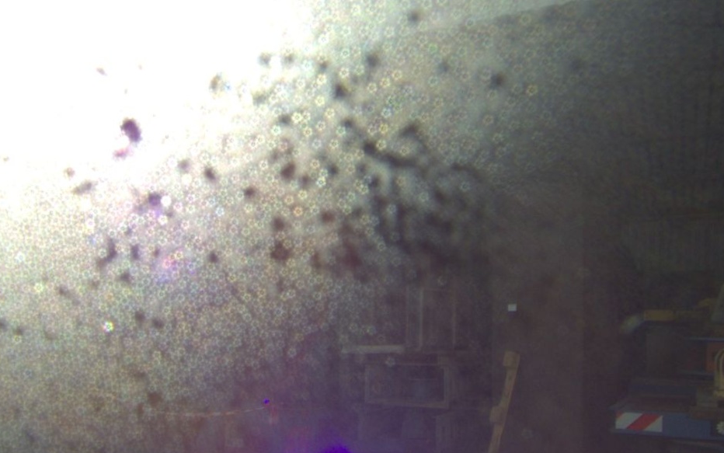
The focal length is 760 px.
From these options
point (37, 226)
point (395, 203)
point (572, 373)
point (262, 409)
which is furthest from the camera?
point (37, 226)

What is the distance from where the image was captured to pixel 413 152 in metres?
15.9

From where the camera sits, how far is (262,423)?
788cm

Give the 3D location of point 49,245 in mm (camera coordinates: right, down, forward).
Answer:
(-11298, 542, 26330)

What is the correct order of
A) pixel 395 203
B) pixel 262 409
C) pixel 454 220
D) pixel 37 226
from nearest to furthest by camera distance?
1. pixel 262 409
2. pixel 395 203
3. pixel 454 220
4. pixel 37 226

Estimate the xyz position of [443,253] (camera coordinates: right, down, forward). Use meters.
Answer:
(2.12, 0.74, 21.53)

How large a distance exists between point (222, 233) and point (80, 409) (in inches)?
500

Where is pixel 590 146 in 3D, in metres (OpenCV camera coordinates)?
(3.99, -1.32, 15.01)

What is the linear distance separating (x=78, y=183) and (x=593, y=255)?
13637mm

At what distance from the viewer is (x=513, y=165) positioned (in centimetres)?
1652

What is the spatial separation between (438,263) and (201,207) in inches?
262

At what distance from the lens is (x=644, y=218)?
65.7 feet

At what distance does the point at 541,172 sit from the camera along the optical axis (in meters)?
17.0

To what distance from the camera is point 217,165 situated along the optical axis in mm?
16752

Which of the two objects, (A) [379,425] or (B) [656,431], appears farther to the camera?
(A) [379,425]

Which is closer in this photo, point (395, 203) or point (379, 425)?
point (379, 425)

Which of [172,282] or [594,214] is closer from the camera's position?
[594,214]

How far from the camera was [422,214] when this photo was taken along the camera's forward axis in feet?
64.5

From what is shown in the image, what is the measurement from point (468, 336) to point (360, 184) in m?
9.35

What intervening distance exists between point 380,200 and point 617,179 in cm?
494

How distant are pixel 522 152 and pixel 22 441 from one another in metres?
10.8

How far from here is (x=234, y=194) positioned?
19.1 meters

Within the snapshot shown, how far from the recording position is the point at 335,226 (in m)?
22.3
